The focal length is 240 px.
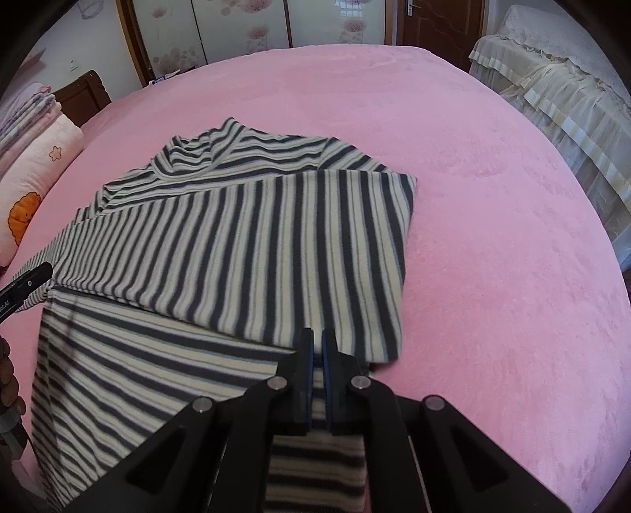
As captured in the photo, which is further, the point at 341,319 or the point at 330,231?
the point at 330,231

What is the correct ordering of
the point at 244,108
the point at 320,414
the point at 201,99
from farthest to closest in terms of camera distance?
the point at 201,99
the point at 244,108
the point at 320,414

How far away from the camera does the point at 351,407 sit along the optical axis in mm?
71

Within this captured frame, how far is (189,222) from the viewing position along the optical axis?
19.4cm

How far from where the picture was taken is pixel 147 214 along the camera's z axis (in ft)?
0.679

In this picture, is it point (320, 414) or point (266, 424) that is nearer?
point (266, 424)

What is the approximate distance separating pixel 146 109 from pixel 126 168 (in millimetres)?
538

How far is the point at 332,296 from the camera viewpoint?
14.9cm

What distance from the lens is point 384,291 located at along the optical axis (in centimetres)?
14.6

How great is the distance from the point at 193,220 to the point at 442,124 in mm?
341

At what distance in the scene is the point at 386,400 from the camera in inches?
2.72

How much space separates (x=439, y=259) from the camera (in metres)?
0.162

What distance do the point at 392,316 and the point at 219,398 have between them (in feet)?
0.382

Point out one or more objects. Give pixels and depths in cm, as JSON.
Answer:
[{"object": "bed", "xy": [493, 237], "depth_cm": 16.7}]

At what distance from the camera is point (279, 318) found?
0.478 ft

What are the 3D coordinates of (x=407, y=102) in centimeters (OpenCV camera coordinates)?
(14.8, -28.2, 30.9)

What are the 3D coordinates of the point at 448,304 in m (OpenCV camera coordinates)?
(0.087, 0.022, 0.145)

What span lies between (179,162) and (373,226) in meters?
0.253
